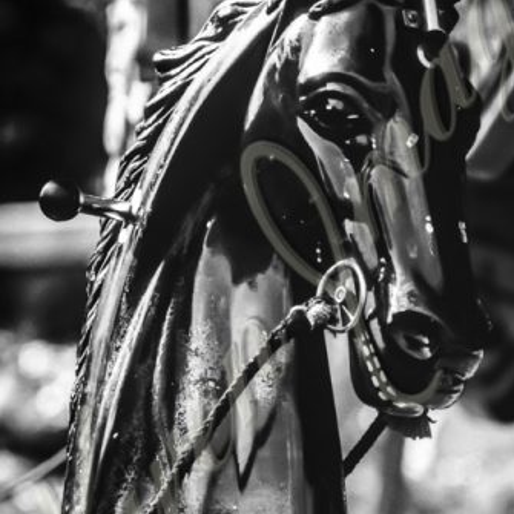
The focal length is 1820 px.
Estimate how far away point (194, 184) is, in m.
1.362
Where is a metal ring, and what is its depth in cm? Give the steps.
Pixel: (344, 293)
Opposite edges: (342, 261), (345, 332)
Size in pixels = sqrt((345 - 342)**2 + (332 - 261)**2) = 71 px
Real size ~ 5.3 cm
Depth = focal length * real size / size in pixels = 1820 * 5.3 / 71 = 135.9 cm
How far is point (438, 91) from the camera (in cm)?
139.9
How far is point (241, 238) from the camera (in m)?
1.356
